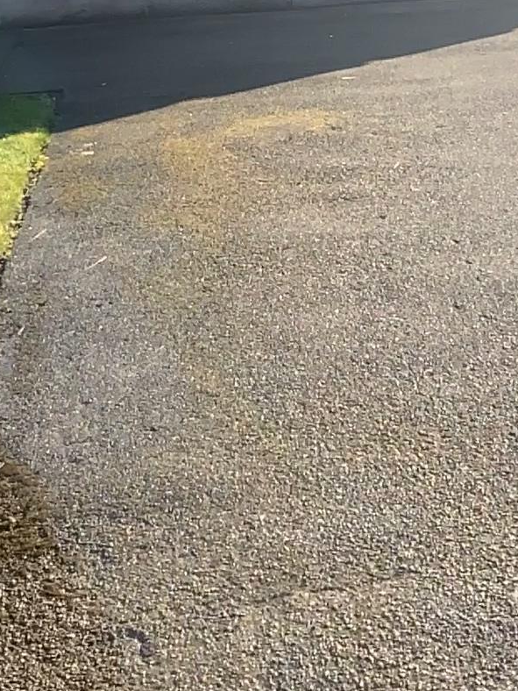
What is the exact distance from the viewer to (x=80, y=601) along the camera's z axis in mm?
2873

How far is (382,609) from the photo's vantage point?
2.75 m

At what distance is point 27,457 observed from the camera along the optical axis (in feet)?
11.5

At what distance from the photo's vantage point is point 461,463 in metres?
3.27

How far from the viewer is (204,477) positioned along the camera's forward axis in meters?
3.33

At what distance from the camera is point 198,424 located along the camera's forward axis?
11.8 feet

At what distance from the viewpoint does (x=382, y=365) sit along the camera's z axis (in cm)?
383
